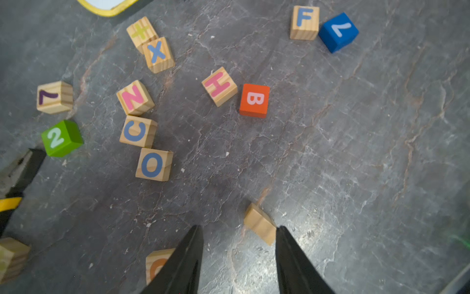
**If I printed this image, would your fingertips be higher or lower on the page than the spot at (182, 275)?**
higher

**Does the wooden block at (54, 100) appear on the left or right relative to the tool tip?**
left

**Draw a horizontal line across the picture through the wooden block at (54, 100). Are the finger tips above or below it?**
below

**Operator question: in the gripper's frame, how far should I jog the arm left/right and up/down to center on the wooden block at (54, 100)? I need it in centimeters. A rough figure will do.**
21 centimetres left; 4 centimetres up

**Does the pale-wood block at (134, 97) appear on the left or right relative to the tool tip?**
left

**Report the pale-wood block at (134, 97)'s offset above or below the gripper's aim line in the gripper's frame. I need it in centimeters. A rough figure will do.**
5 centimetres up

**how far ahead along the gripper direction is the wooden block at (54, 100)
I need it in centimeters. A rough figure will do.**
13 centimetres

